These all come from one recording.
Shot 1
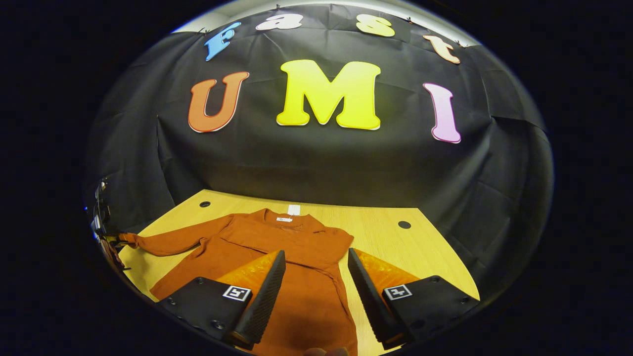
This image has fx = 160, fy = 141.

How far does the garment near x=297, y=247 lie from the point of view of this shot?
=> 15.9 inches from the camera.
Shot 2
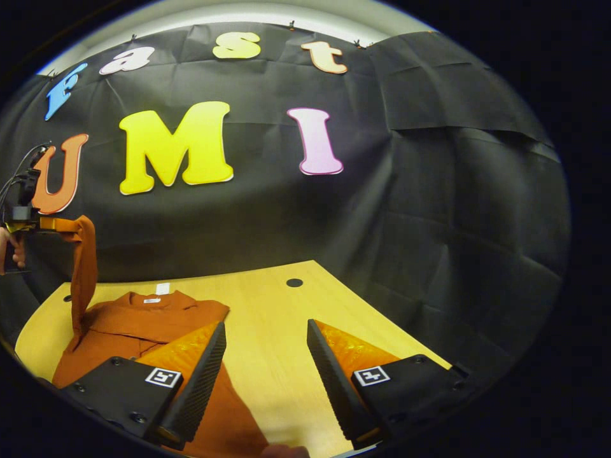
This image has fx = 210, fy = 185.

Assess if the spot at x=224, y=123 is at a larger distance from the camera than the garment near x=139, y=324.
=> yes
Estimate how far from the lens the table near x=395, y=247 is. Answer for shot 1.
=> 16.6 inches, roughly.
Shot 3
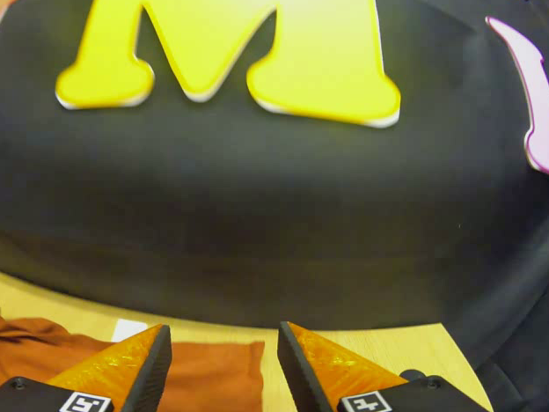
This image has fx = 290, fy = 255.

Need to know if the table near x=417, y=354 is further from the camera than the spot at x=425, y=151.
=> yes
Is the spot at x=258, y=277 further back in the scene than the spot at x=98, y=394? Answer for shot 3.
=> yes
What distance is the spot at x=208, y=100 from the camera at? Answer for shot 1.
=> Maybe 19.0 inches.
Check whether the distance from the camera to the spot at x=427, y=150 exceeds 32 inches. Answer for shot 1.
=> no
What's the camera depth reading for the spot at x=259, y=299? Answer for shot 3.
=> Close to 14.8 inches.
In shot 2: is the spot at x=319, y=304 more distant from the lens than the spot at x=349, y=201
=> no
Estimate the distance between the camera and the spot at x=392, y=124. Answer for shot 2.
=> That's 31.4 inches.
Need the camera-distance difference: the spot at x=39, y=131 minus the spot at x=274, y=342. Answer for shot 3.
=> Roughly -6.6 inches.
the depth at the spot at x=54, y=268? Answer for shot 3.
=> 13.2 inches from the camera.
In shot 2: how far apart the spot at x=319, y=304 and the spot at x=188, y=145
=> About 25.5 inches apart.
